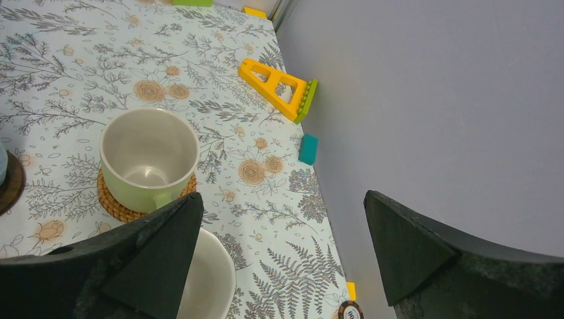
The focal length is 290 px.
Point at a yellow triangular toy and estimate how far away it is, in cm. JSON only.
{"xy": [276, 86], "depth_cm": 50.3}
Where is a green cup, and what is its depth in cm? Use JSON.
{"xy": [149, 156], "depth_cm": 31.3}
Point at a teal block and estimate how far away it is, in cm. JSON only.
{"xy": [307, 148], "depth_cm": 47.4}
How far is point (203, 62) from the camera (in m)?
0.470
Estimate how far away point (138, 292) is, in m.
0.086
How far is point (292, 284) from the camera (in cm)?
36.6
